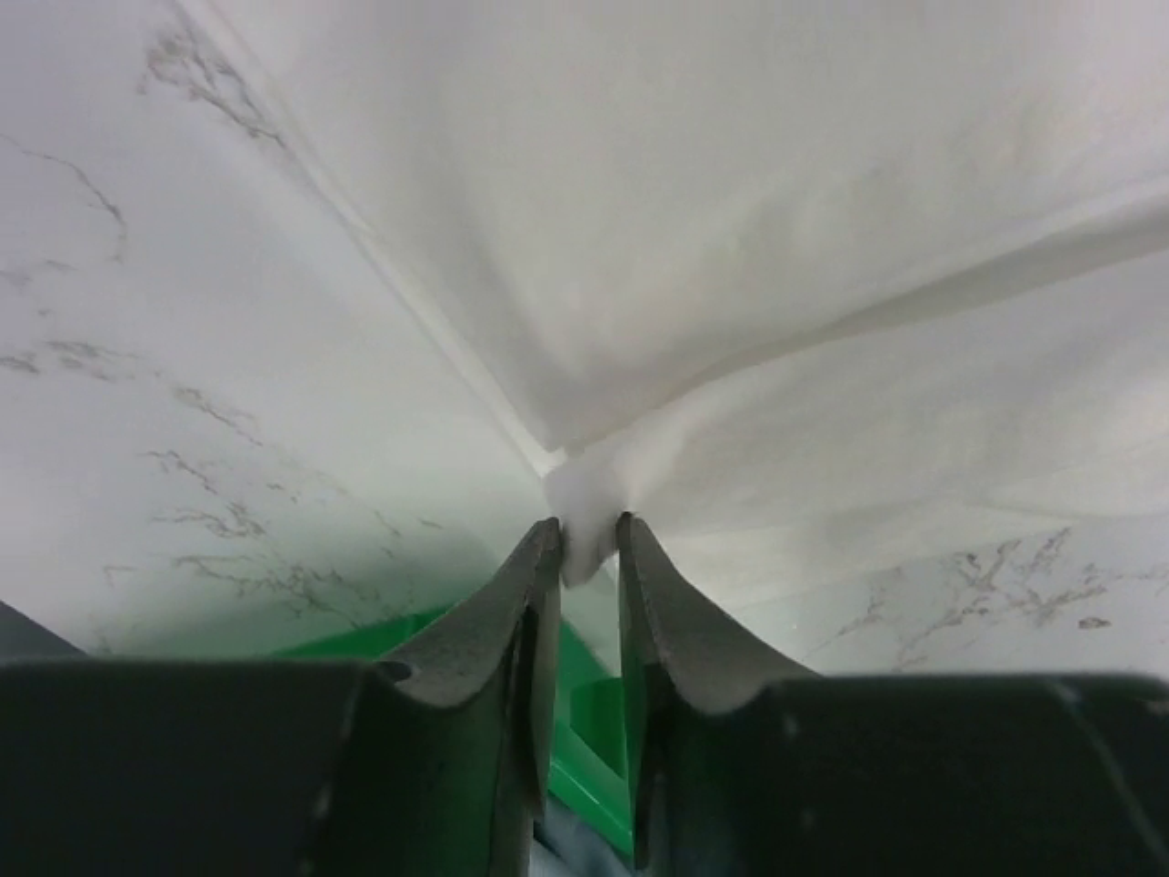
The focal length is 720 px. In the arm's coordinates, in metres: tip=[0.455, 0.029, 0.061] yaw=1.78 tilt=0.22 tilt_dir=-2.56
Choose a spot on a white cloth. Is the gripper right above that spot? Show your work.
White cloth: at (813, 269)
Where the gripper would land: (602, 409)
Gap right in the picture ≈ 0.046 m
Gap up in the picture ≈ 0.040 m
Picture right, in the arm's axes = (cos(yaw), sin(yaw)) = (cos(1.78), sin(1.78)) = (-0.208, 0.978)
Picture up, in the arm's axes = (-sin(yaw), cos(yaw)) = (-0.978, -0.208)
Move = gap right * picture right + gap up * picture up = 0.046 * (-0.208, 0.978) + 0.040 * (-0.978, -0.208) = (-0.049, 0.037) m
New position = tip + move = (0.455, 0.029) + (-0.049, 0.037) = (0.406, 0.066) m
Distance to move = sqrt((-0.049)^2 + 0.037^2) = 0.061 m
Lined up (within 0.02 m)? 0.061 >= 0.02, so no
